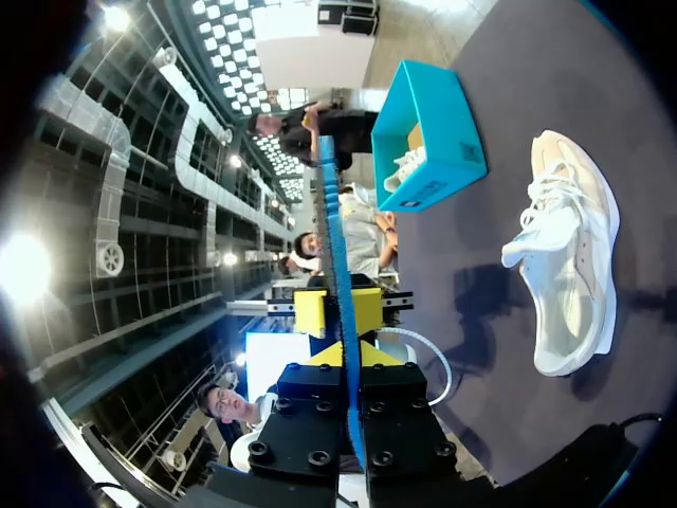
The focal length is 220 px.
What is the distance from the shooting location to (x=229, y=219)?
6.477 metres

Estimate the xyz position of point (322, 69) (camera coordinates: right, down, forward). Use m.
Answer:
(-0.790, -4.810, 4.036)

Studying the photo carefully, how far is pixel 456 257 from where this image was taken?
501mm

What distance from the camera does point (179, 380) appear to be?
3.660 m

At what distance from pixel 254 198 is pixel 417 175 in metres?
8.200

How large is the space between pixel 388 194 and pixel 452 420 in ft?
2.365

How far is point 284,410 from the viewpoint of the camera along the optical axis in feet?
0.212

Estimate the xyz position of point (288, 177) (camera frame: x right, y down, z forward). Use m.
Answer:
(-2.278, -2.900, 7.175)

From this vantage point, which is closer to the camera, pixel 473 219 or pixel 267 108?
pixel 473 219

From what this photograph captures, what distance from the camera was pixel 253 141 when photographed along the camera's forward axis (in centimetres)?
658.5

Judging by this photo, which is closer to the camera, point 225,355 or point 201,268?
point 201,268

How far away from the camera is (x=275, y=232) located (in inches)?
301.00

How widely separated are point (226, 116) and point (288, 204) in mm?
3919

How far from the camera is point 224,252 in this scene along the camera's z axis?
644.1 cm

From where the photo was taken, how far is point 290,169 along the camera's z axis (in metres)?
7.137

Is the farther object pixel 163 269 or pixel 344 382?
pixel 163 269

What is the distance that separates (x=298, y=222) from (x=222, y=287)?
3.420m
